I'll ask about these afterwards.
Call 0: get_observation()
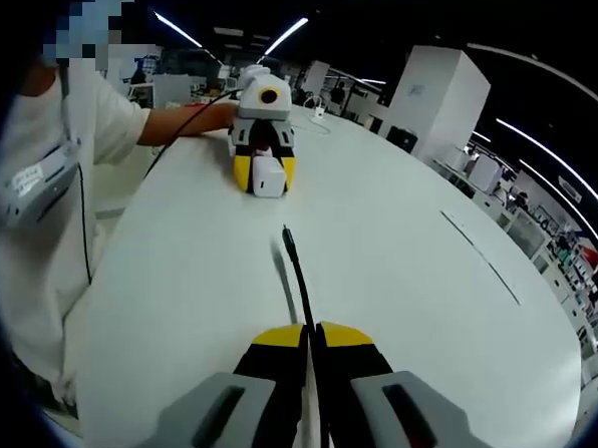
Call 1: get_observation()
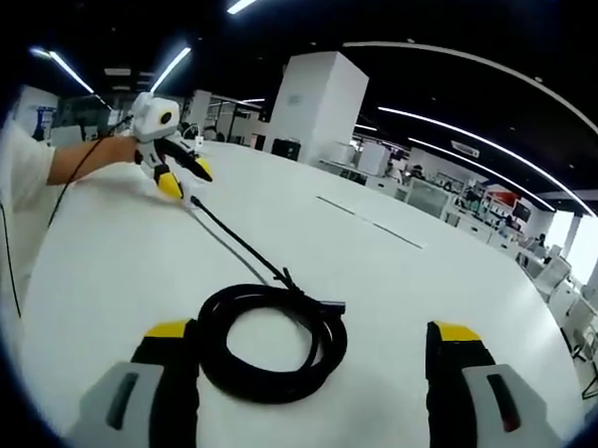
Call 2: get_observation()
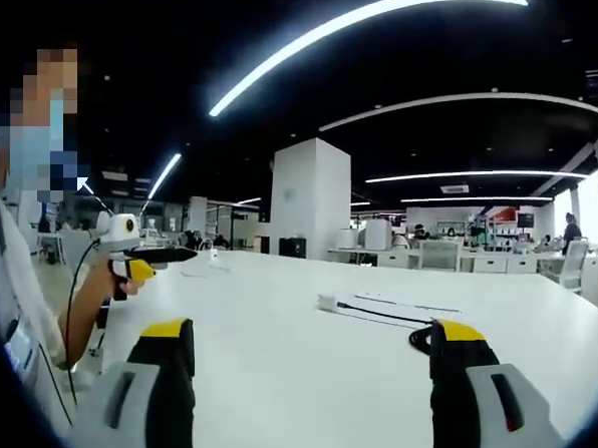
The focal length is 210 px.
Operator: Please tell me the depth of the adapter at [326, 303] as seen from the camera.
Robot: 43.6 cm
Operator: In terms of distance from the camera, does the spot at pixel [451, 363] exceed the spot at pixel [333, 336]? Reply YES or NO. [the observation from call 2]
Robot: NO
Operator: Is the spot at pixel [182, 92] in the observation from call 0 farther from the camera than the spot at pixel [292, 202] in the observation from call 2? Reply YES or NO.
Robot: NO
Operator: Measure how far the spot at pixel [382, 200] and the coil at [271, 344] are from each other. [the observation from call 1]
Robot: 78.4 cm
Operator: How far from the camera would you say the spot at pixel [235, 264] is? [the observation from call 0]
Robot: 16.1 cm
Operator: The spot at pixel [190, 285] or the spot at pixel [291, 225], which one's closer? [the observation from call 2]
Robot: the spot at pixel [190, 285]
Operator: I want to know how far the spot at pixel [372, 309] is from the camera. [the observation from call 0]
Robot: 15.8 cm
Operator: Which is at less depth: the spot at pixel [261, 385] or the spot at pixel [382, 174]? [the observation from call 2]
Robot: the spot at pixel [261, 385]
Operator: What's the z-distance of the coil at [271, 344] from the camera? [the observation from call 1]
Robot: 12.4 cm
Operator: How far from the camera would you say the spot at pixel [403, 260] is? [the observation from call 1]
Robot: 30.7 cm
